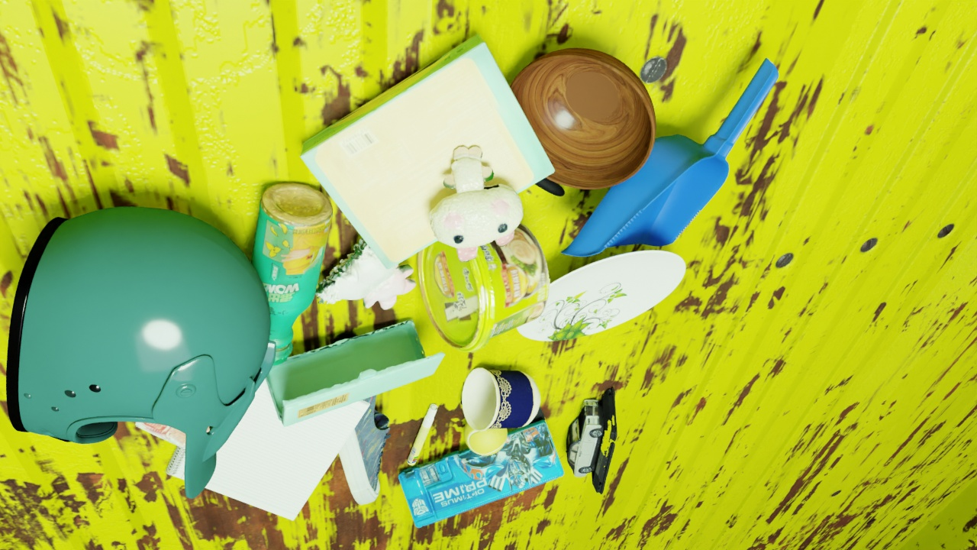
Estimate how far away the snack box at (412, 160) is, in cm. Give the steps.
Endpoints: (337, 206), (517, 99)
Actual span ≈ 19.7 cm
Apparent span = √((517 - 337)² + (206 - 99)²) = 209 px
Focal length ≈ 700 px
Distance = focal length · actual span / apparent span = 700 · 19.7 / 209 = 66.0 cm
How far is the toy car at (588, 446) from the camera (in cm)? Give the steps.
Endpoints: (612, 387), (599, 493)
Actual span ≈ 17.8 cm
Apparent span = √((612 - 599)² + (493 - 387)²) = 107 px
Distance = focal length · actual span / apparent span = 700 · 17.8 / 107 = 116.4 cm
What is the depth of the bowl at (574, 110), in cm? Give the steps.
Endpoints: (560, 49), (617, 184)
Actual span ≈ 14.2 cm
Apparent span = √((617 - 560)² + (184 - 49)²) = 147 px
Distance = focal length · actual span / apparent span = 700 · 14.2 / 147 = 67.6 cm
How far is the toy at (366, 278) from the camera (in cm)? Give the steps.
Endpoints: (332, 268), (395, 303)
Actual span ≈ 7.9 cm
Apparent span = √((395 - 332)² + (303 - 268)²) = 72 px
Distance = focal length · actual span / apparent span = 700 · 7.9 / 72 = 76.8 cm
